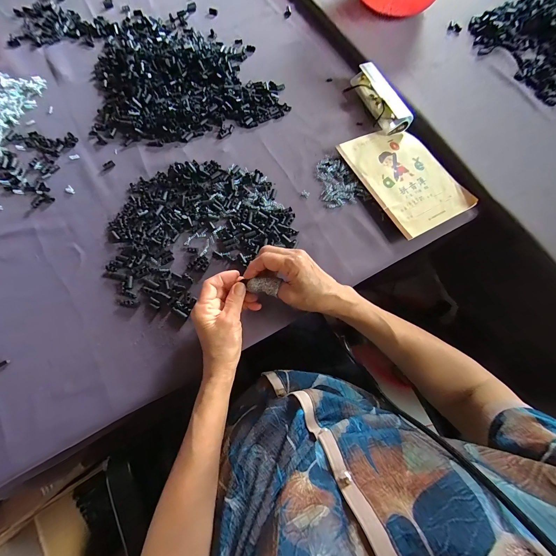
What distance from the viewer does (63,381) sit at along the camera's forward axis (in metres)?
0.33

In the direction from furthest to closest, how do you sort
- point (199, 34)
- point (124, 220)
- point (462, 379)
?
point (199, 34) → point (124, 220) → point (462, 379)

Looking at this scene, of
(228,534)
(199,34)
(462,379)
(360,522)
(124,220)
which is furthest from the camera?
(199,34)

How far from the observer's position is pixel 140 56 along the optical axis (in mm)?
479

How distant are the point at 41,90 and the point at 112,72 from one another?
13.7 centimetres

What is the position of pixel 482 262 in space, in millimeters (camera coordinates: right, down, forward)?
(409, -31, 520)

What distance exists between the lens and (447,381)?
318 millimetres

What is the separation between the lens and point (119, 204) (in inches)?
16.37

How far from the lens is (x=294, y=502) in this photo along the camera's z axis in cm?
21.3

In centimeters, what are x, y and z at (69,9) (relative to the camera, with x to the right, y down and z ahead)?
(-45.2, -58.2, 56.2)

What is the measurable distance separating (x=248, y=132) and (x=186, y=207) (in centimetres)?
19.0

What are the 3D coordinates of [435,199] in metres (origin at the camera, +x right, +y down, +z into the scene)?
(0.263, -0.131, 0.433)

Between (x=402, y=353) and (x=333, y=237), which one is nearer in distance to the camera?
(x=402, y=353)

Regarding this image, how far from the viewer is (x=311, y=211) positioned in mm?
426

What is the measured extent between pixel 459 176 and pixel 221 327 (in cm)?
46.8

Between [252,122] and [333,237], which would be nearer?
[333,237]

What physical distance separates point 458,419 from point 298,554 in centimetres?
26.4

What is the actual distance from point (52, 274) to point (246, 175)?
1.067 ft

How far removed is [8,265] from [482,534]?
59.3 centimetres

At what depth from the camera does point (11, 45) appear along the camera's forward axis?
52.4 centimetres

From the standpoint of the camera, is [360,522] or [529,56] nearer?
[360,522]

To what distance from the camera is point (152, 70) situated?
47.6 cm

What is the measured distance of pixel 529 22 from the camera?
57.7 cm
